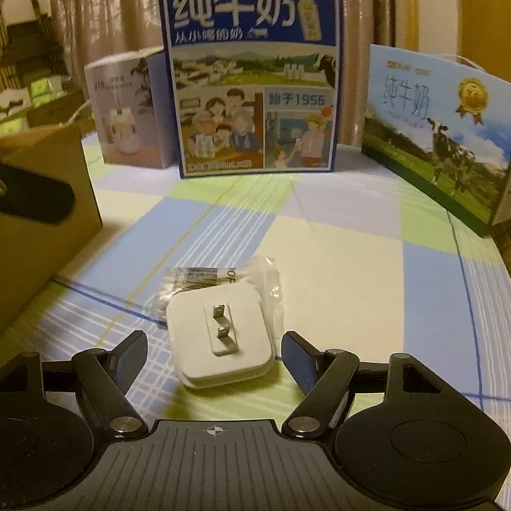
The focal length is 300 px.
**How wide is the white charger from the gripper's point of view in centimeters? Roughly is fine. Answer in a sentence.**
The breadth of the white charger is about 6 cm.

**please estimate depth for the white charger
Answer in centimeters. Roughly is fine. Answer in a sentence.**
The distance between the lens and the white charger is 17 cm.

